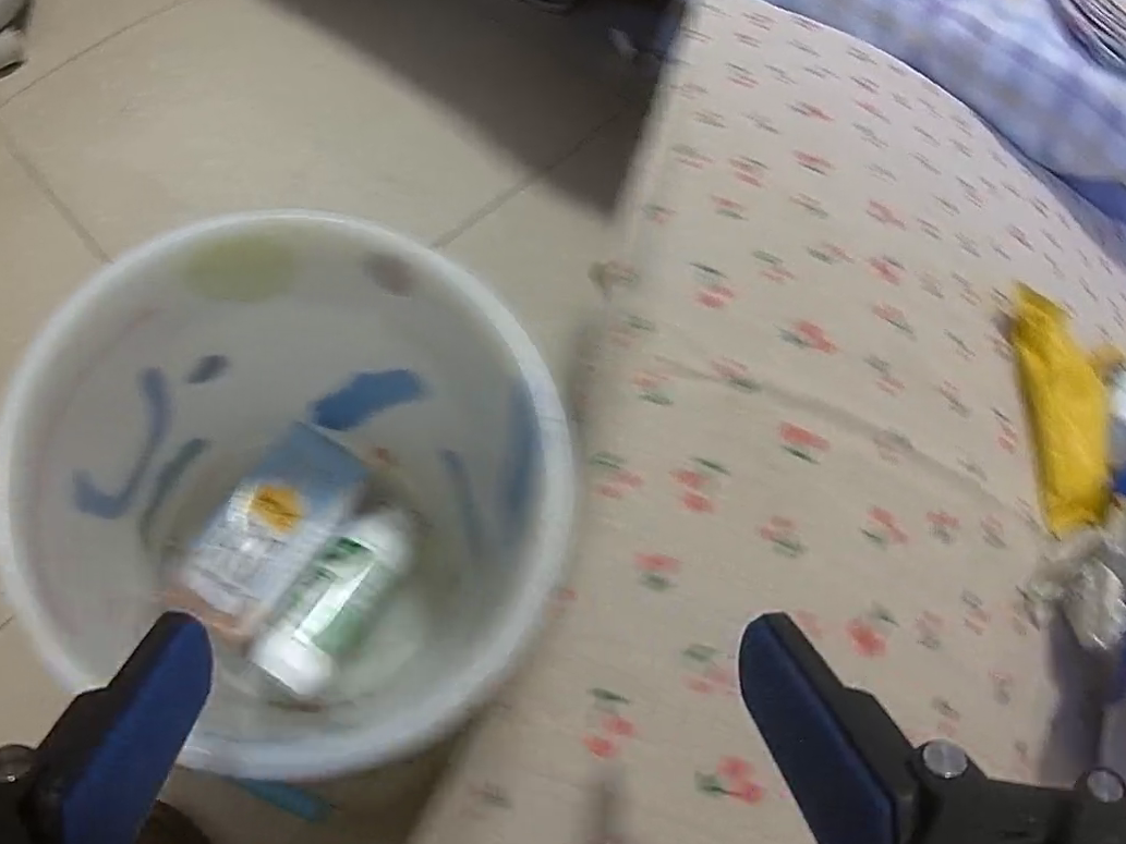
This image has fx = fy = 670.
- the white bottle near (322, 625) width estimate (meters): 0.04
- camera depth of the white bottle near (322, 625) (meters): 0.31
